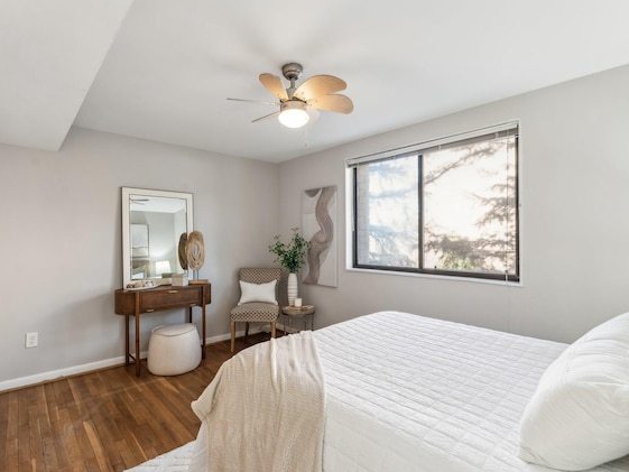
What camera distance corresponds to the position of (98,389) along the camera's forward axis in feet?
9.49

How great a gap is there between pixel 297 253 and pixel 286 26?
285cm

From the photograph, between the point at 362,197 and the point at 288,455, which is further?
the point at 362,197

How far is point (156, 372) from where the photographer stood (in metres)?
3.19

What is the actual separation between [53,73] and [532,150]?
3129mm

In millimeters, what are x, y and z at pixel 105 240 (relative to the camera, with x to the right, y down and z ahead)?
(-2145, 48, 3414)

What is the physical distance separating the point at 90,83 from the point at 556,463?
2602mm

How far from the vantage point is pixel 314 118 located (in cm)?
232

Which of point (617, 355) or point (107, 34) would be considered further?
point (107, 34)

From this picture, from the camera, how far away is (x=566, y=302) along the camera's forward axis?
96.4 inches

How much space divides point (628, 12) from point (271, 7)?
5.80 ft

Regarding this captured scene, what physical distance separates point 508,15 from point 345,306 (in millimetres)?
2985

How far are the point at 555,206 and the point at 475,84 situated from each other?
1.05 m

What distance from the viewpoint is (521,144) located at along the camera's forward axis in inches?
104

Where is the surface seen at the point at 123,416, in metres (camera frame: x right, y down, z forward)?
(-1.42, 1.34, 2.45)

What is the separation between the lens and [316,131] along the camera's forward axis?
348cm

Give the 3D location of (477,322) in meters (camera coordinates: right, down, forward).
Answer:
(1.37, 0.73, 2.87)

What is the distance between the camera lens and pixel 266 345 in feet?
6.06

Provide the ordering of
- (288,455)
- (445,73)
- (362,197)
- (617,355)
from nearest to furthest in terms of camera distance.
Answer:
(617,355) → (288,455) → (445,73) → (362,197)

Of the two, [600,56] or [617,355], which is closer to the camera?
[617,355]

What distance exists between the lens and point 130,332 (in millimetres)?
3597

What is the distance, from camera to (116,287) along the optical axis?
3474mm

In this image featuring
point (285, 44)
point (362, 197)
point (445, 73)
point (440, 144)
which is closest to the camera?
point (285, 44)
